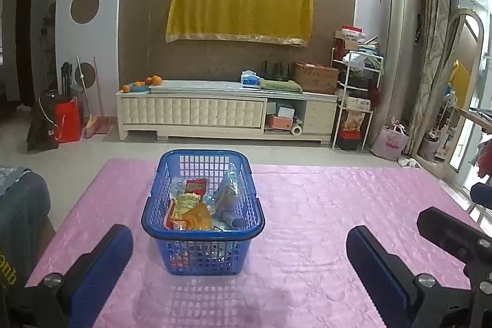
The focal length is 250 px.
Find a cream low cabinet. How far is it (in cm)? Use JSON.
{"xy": [226, 110], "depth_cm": 173.7}
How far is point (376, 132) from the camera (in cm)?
182.9
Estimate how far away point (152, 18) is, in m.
1.70
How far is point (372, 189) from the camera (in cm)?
64.5
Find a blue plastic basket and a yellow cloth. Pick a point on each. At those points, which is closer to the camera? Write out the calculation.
Blue plastic basket: pixel (203, 238), depth ≈ 30.3 cm
Yellow cloth: pixel (240, 5), depth ≈ 165.8 cm
Depths: 30.3 < 165.8
Closer: blue plastic basket
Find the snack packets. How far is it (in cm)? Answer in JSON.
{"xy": [193, 209], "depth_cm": 45.6}
